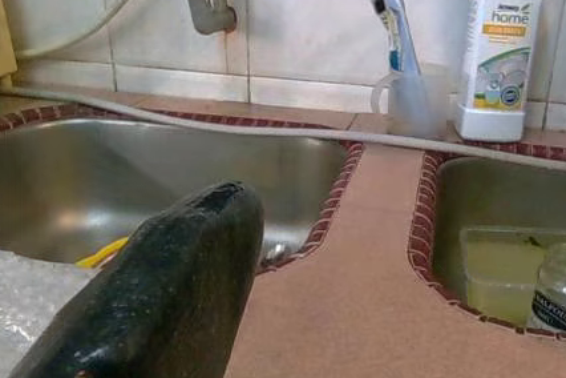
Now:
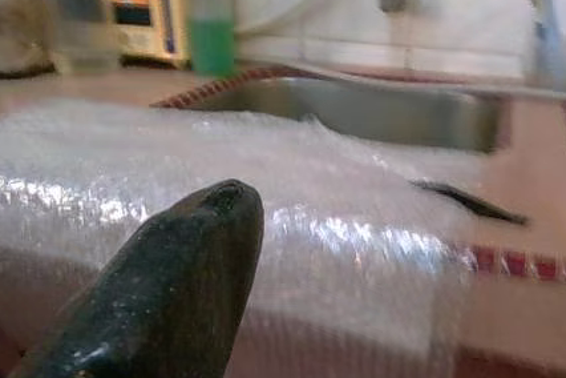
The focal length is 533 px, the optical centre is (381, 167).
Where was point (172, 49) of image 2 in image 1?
out of view
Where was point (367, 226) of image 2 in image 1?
out of view
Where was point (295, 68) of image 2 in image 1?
[95, 106]
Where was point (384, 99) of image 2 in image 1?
[209, 146]
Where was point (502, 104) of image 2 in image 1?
[349, 158]
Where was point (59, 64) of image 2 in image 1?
out of view
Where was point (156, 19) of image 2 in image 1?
out of view
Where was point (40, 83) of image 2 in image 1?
out of view
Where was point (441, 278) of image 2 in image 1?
out of view
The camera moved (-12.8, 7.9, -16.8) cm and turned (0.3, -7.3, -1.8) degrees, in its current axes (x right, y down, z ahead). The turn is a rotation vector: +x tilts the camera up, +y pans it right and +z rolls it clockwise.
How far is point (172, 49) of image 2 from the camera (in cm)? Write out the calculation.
Same point in image 1: out of view, so can't triangulate
Depth by eye ≈ 79.3 cm
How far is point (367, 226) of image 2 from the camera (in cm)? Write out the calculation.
Same point in image 1: out of view, so can't triangulate
Depth by eye ≈ 35.5 cm
